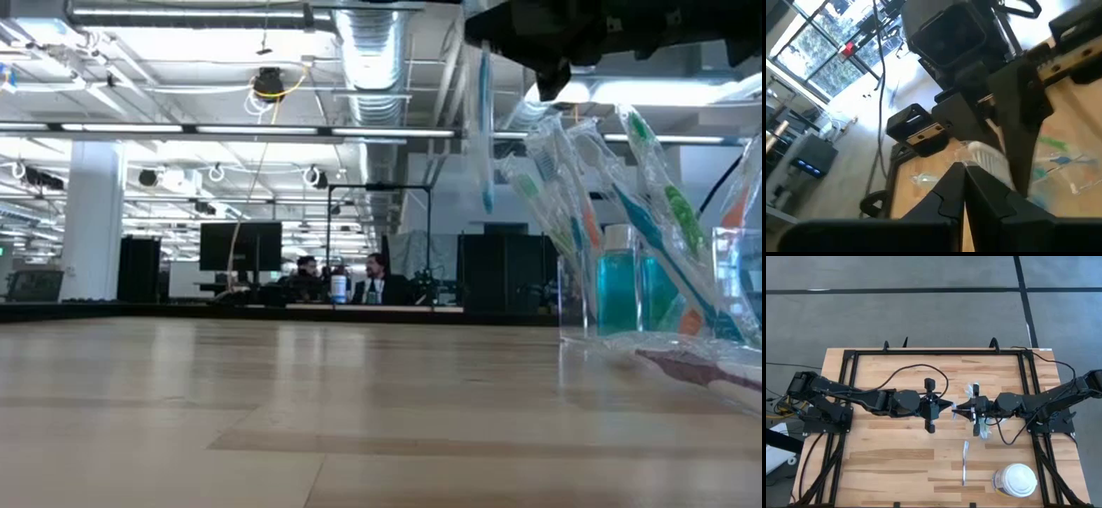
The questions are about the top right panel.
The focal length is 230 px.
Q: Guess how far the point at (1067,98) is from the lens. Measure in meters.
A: Approximately 0.442 m.
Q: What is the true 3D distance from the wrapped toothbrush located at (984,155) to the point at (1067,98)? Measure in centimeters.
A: Close to 41.8 cm.
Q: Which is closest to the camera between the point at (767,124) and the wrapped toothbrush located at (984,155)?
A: Pretty sure it's the wrapped toothbrush located at (984,155).
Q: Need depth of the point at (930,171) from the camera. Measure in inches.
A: Approximately 22.5 in.
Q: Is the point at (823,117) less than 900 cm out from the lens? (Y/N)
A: Y.
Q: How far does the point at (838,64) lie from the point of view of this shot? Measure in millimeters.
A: I'd estimate 4460 mm.
